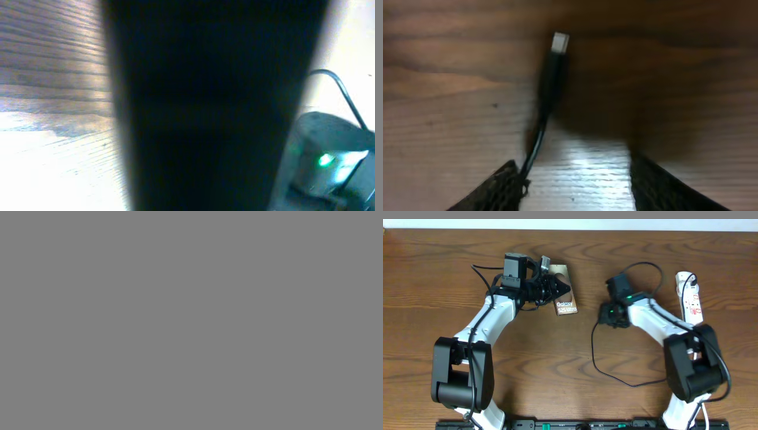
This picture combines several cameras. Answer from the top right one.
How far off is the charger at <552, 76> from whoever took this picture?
approximately 9.0 centimetres
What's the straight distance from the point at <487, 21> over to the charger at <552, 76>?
approximately 4.1 centimetres
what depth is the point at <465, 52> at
approximately 9.8 centimetres
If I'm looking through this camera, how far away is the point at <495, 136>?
approximately 10.8 centimetres
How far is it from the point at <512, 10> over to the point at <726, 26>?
approximately 8.9 centimetres
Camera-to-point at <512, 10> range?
approximately 8.7 centimetres
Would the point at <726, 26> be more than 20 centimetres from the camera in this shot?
no
